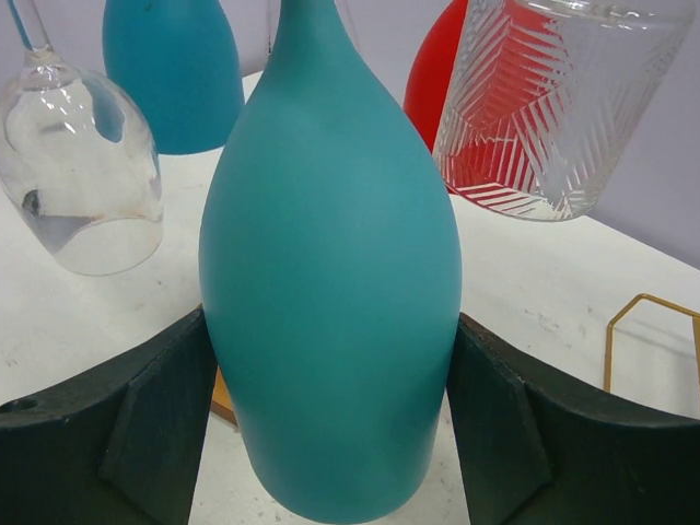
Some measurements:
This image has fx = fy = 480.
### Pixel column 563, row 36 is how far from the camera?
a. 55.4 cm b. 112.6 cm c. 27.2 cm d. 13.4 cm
d

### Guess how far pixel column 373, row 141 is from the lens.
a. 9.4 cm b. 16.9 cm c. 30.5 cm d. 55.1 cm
a

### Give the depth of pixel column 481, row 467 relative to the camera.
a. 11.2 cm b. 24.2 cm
a

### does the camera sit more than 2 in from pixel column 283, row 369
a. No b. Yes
b

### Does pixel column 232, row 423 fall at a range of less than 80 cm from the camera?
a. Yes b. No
a

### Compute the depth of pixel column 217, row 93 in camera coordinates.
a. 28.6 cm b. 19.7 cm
a

